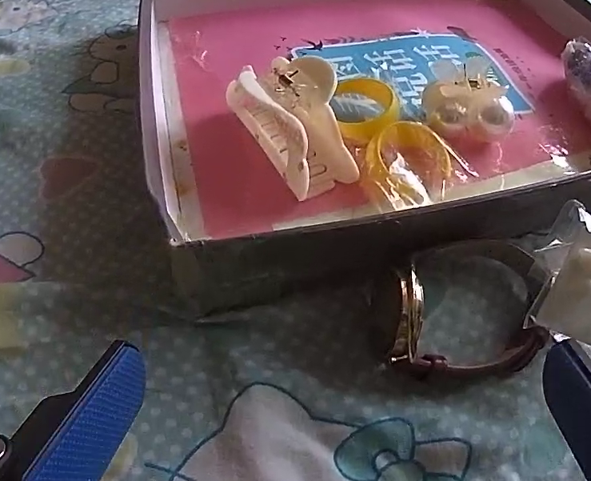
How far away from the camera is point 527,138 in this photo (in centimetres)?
23.2

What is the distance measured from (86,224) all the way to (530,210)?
180 mm

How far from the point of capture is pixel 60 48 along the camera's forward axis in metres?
0.27

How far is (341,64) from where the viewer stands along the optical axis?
10.46 inches

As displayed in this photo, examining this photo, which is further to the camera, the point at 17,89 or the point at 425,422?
the point at 17,89

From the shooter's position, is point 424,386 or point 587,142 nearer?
point 424,386

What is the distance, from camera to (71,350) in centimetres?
15.7

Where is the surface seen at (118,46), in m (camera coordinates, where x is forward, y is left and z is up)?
(0.276, 0.112, 0.118)

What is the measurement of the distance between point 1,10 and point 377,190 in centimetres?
33.8

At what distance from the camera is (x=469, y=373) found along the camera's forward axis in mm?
161

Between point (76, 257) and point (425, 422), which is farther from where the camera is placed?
point (76, 257)

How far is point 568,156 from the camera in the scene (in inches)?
8.91

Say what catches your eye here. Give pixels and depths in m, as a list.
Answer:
- pearl clip [470, 103]: 0.213 m
- watch [405, 318]: 0.150 m

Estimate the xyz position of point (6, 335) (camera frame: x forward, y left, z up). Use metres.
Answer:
(0.154, 0.104, -0.035)

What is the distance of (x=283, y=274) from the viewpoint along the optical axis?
0.16 meters

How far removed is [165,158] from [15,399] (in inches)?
4.74

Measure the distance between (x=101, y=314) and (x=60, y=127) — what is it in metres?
0.11

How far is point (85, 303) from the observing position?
0.541ft
